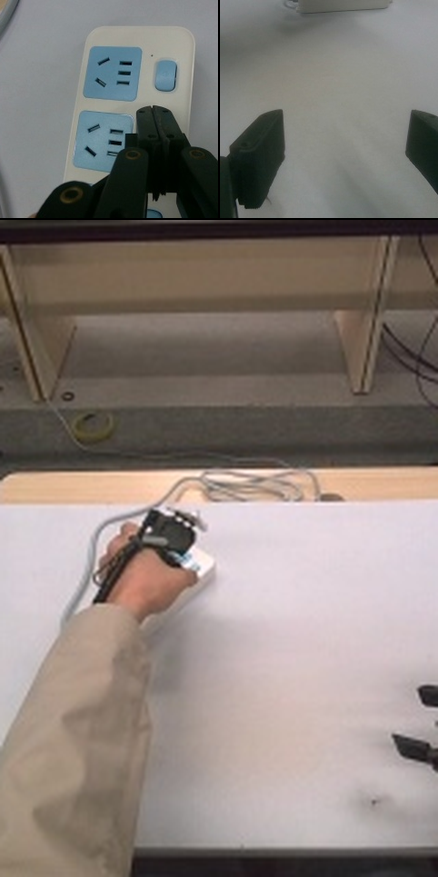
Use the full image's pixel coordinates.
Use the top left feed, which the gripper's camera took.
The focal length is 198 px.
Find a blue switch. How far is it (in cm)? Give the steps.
Pixel: (165, 75)
Endpoints: (164, 91), (167, 60)
Apparent size = √((167 − 164)² + (91 − 60)²) = 31 px
Actual size ≈ 1.8 cm
Distance = focal length × actual size / apparent size = 198 × 1.8 / 31 = 11.5 cm
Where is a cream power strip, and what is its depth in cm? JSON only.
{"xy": [139, 38], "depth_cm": 12.1}
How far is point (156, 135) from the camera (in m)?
0.077
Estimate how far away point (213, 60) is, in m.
0.141
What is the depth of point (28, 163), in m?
0.154
